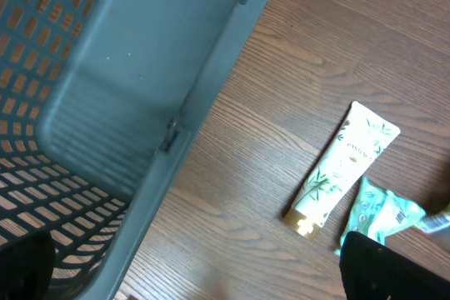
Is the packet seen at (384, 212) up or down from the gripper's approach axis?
down
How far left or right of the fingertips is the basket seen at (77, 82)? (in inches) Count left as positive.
7.9
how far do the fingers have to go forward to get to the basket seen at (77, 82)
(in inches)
15.6
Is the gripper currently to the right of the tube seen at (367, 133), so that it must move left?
No
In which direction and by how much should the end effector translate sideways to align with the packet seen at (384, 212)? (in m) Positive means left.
-0.262
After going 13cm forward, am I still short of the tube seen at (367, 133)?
Yes
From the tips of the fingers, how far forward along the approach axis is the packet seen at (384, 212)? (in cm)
22.4
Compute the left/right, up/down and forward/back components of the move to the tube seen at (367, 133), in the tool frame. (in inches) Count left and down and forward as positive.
[-10.0, 3.0, 11.5]
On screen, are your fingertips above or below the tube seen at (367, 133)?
Below
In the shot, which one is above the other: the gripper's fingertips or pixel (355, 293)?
The gripper's fingertips
